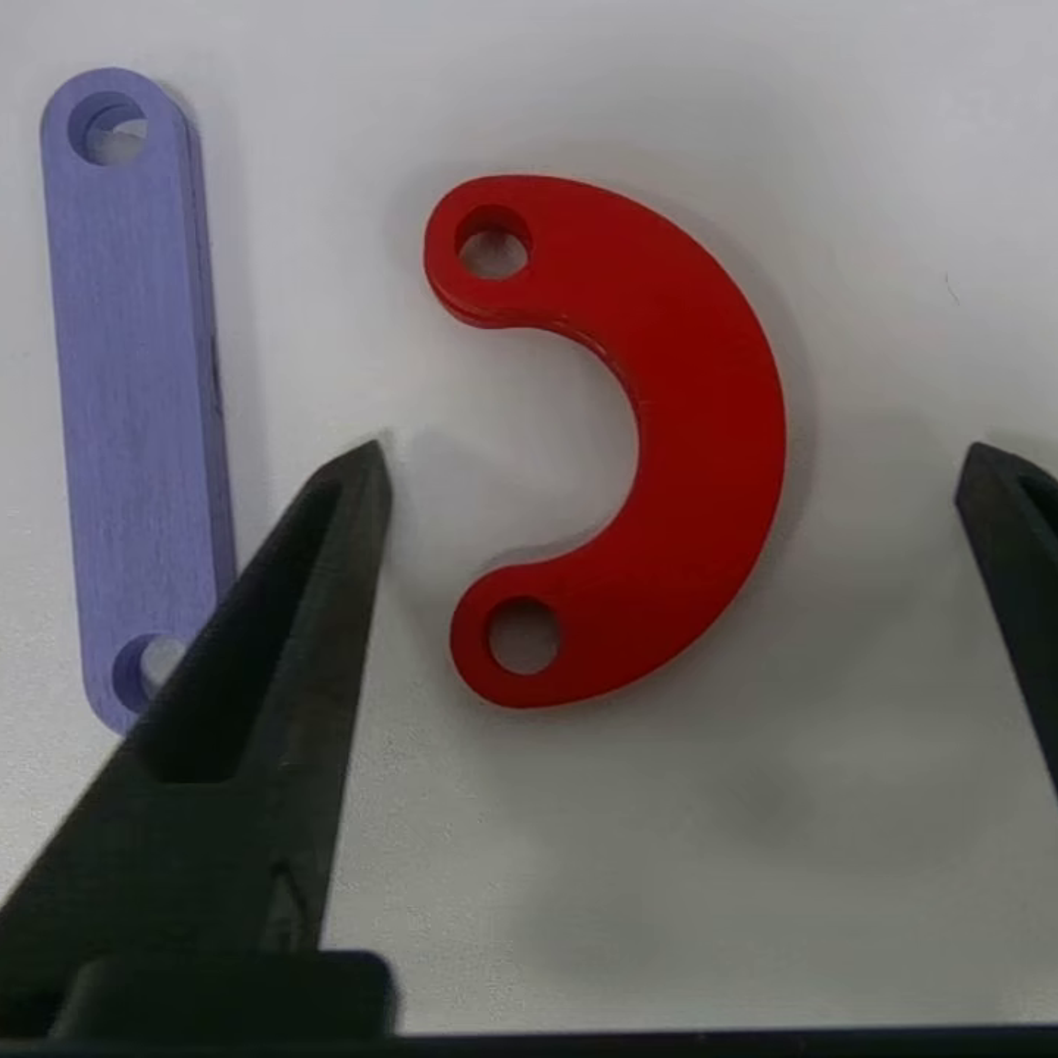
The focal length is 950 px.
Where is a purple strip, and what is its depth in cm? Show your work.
Location: (138, 384)
Edge pixels: (114, 68), (160, 636)
Size in the image = sqrt((160 - 114)^2 + (636 - 68)^2) = 570 px
Actual size: about 7.4 cm
Distance from the camera = focal length * actual size / size in the image = 950 * 7.4 / 570 = 12.3 cm
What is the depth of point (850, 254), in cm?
13.1
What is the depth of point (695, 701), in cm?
12.5
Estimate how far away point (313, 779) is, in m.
0.085
